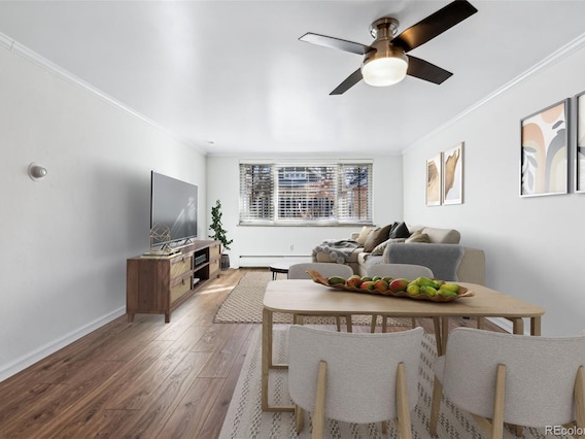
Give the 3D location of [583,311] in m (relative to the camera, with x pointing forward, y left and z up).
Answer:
(2.37, -2.07, -0.66)

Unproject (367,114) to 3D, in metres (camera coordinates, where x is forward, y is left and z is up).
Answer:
(4.00, -0.92, 1.29)

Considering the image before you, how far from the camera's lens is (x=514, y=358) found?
1188mm

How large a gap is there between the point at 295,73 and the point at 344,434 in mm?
2623

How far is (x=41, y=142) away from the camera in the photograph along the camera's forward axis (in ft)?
8.11

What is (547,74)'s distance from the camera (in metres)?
2.68

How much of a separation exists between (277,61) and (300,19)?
0.57 meters

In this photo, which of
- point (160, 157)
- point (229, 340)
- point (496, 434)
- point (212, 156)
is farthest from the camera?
point (212, 156)

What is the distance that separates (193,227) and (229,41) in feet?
10.5

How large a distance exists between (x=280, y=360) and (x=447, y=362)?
1.42m

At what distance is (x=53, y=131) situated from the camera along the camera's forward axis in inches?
102

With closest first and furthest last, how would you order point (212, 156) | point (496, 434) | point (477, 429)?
point (496, 434) → point (477, 429) → point (212, 156)

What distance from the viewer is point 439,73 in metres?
2.20

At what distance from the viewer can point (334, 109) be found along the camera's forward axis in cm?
376

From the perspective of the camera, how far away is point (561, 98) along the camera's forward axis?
2.54 metres

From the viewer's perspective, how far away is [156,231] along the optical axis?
3678 millimetres

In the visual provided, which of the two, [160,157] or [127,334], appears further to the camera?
[160,157]

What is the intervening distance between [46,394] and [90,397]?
300mm

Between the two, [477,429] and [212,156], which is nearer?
[477,429]

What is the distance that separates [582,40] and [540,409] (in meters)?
2.47

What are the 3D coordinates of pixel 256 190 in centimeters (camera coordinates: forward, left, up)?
(662, 74, 61)

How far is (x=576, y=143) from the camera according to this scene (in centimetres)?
241

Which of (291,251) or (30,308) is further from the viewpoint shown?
(291,251)
